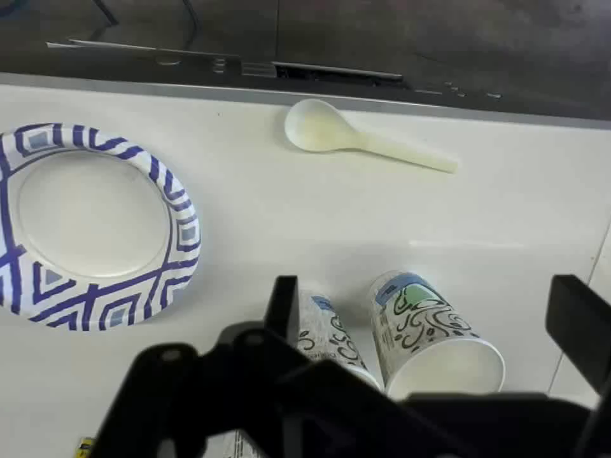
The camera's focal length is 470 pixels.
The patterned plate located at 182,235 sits 0.33 m from the camera.
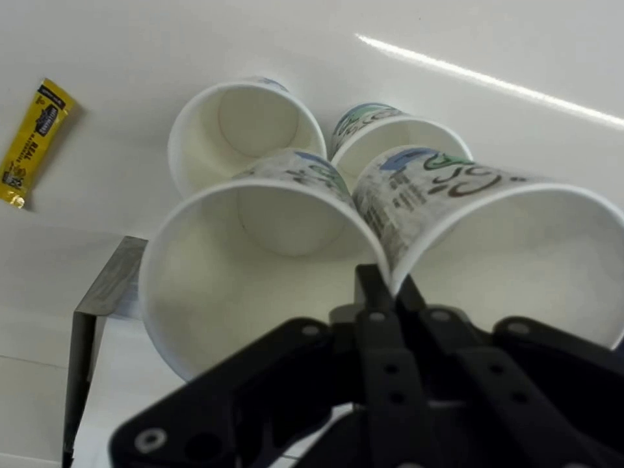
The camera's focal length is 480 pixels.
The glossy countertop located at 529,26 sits 0.34 m from the camera.
